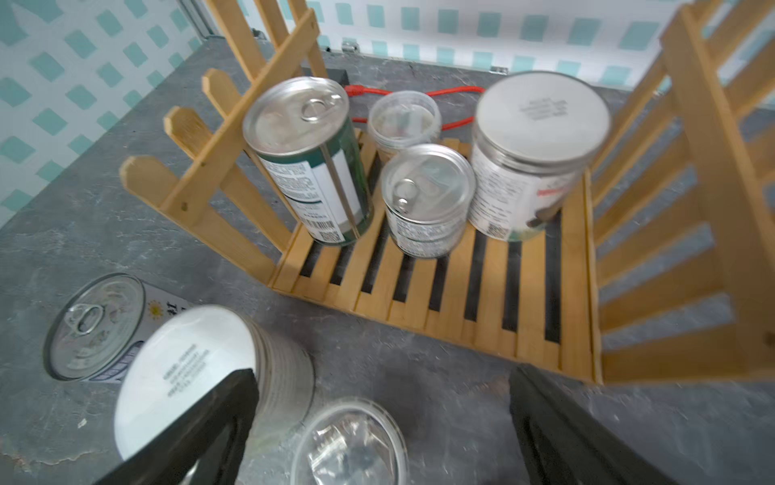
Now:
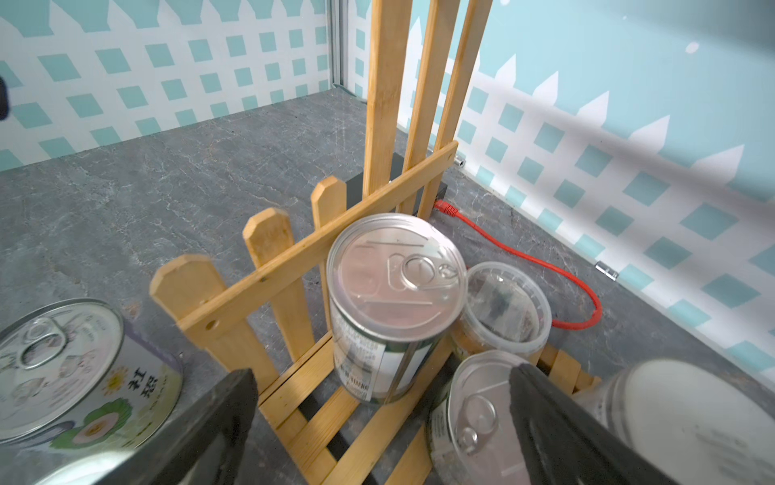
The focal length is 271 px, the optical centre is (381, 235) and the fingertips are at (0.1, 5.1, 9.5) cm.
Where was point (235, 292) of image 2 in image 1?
[188, 178]
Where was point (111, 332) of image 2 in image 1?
[130, 286]
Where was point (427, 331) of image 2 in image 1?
[327, 134]
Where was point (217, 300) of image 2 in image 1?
[178, 187]
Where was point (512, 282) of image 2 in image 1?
[409, 103]
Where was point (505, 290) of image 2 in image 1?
[405, 111]
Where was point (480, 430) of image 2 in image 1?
[408, 197]
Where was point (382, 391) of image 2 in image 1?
[344, 221]
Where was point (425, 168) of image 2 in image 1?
[294, 39]
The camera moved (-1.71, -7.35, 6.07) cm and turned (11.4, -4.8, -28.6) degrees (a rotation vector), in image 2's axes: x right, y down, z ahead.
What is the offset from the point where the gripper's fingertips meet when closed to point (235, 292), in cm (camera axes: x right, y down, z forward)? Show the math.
Same point in image 1: (188, 178)
Lens distortion: small
Without the rotation = (188, 178) rotated by (-11.4, 4.8, 28.6) degrees = (261, 161)
Parallax in y = 161 - 292 = -131 px
Pixels from centre = 161 - 235 = -74 px
Depth = (focal length * move down - pixels from centre * move ahead) / parallax = (271 * (-7.35) - (-74) * 6.07) / (-131) = (-1991.85 - (-449.18)) / (-131) = -1542.67 / (-131) = 11.8 cm
Right of the camera ≈ -6.4 cm
Down from the camera ≈ 2.3 cm
From the fingertips = (right, down, depth) - fingertips = (-6.4, 2.3, 11.8) - (0.1, 5.1, 9.5) = (-6.5, -2.8, 2.3) cm
Would closing now pinch that exact spot? no
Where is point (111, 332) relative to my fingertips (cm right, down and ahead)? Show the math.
Same point in image 1: (130, 286)
Lens distortion: small
Without the rotation = (130, 286) rotated by (-11.4, 4.8, 28.6) degrees = (159, 219)
Parallax in y = 219 - 332 = -113 px
Pixels from centre = 219 - 235 = -16 px
Depth = (focal length * move down - pixels from centre * move ahead) / parallax = (271 * (-7.35) - (-16) * 6.07) / (-113) = (-1991.85 - (-97.12)) / (-113) = -1894.73 / (-113) = 16.8 cm
Right of the camera ≈ -16.8 cm
Down from the camera ≈ 5.6 cm
From the fingertips = (right, down, depth) - fingertips = (-16.8, 5.6, 16.8) - (0.1, 5.1, 9.5) = (-16.9, 0.5, 7.3) cm
Would closing now pinch that exact spot? no
